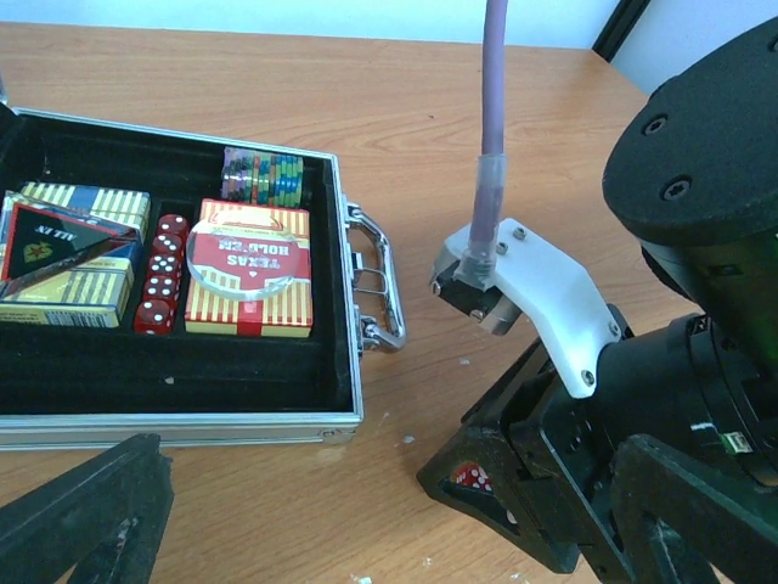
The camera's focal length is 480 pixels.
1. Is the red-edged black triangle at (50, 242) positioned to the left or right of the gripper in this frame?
left
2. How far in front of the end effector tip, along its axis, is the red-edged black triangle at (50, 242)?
15.4 centimetres
